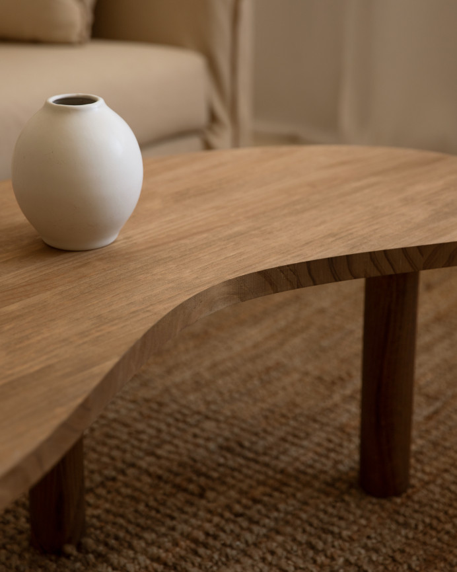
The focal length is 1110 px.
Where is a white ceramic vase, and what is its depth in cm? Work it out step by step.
Pixel: (77, 172)
Edges: (73, 94), (80, 249)
Apparent size = √((80 − 73)² + (249 − 94)²) = 155 px
Physical size ≈ 18.4 cm
Depth = focal length × physical size / apparent size = 1110 × 18.4 / 155 = 131.8 cm
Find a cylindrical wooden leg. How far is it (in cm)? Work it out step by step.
Pixel: (387, 381)
Edges: (382, 494), (393, 276)
Apparent size = √((393 − 382)² + (494 − 276)²) = 218 px
Physical size ≈ 31.5 cm
Depth = focal length × physical size / apparent size = 1110 × 31.5 / 218 = 160.4 cm
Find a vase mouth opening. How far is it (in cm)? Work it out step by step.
Pixel: (74, 100)
Edges: (47, 100), (102, 100)
Apparent size = 102 − 47 = 55 px
Physical size ≈ 6.7 cm
Depth = focal length × physical size / apparent size = 1110 × 6.7 / 55 = 135.2 cm
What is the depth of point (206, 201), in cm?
152.1
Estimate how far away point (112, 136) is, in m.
1.326
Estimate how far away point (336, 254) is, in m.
1.331
